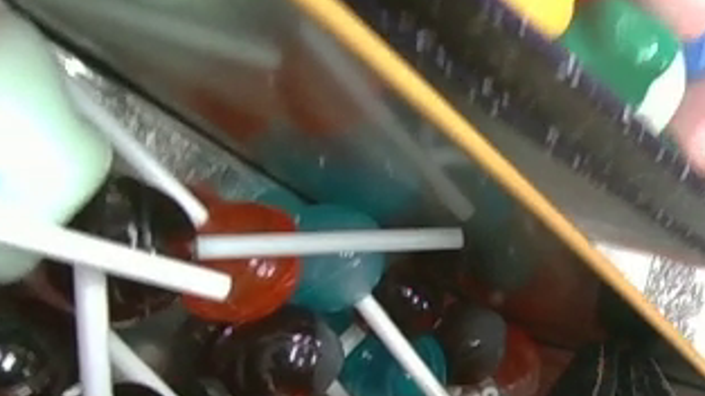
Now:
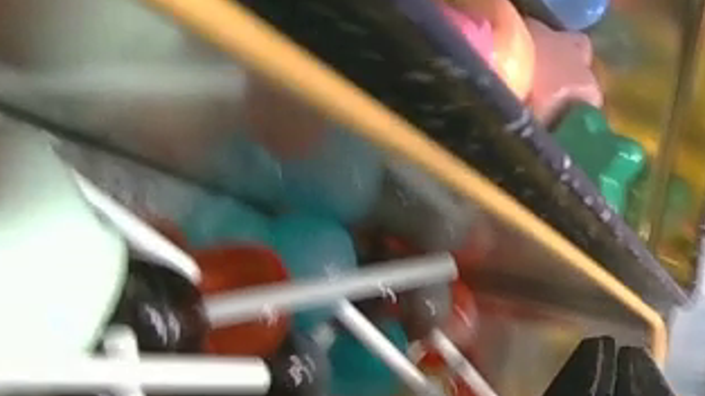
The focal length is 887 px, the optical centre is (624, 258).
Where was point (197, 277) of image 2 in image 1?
moved
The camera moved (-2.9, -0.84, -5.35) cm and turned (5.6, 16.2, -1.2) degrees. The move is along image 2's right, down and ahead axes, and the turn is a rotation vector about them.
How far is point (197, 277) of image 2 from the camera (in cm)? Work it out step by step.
Same point in image 1: it moved, so can't triangulate
Depth: about 10.9 cm
